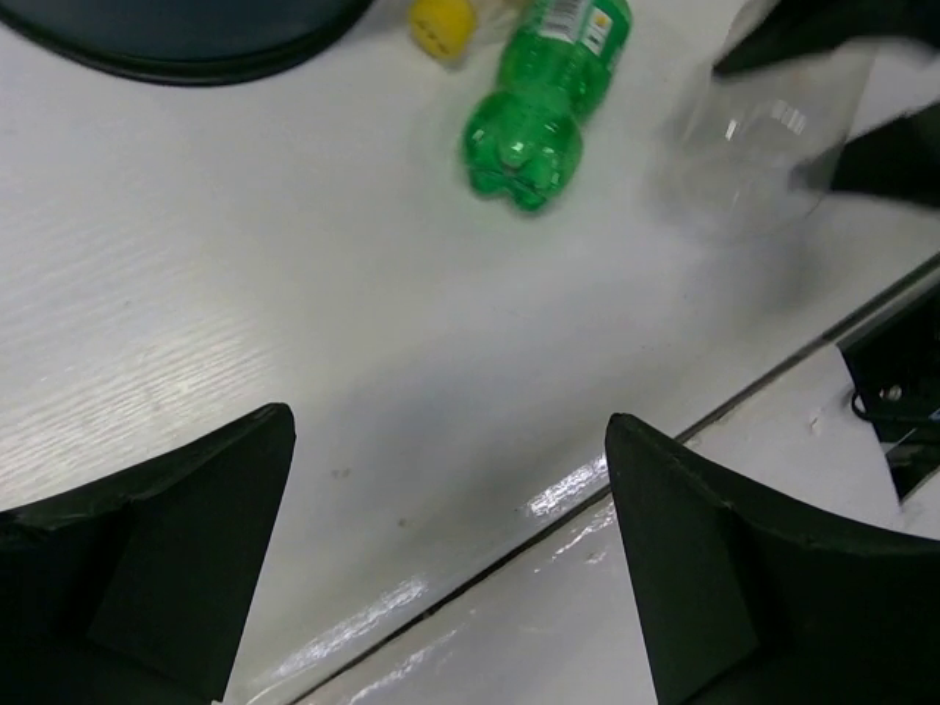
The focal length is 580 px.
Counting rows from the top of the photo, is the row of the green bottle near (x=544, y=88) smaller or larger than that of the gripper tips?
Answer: smaller
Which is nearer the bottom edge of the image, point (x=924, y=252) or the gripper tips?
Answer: the gripper tips
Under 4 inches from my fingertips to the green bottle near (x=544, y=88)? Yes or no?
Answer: no
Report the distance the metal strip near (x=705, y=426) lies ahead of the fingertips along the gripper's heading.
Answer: 4.3 inches
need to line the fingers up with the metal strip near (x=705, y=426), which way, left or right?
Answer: right
